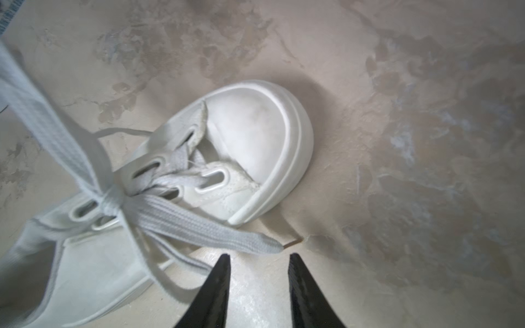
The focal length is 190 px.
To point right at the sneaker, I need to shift 2.1 centimeters left and 3.7 centimeters up.
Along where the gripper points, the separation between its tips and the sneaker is 3.7 centimeters.
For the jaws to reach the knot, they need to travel 7.9 centimeters left, 2.4 centimeters up and 1.8 centimeters forward.
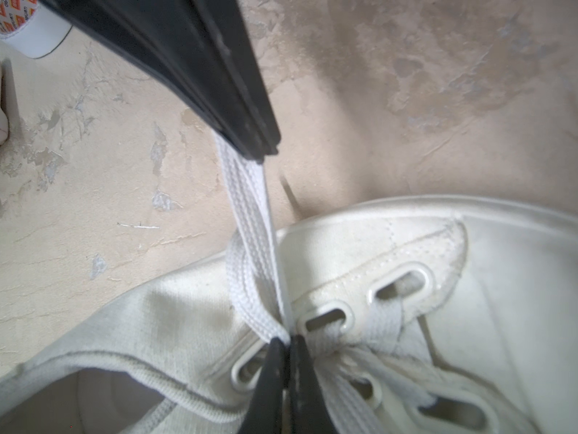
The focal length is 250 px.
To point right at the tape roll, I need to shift 24.6 centimeters left and 13.2 centimeters up.
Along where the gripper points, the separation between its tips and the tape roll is 22.9 centimeters.
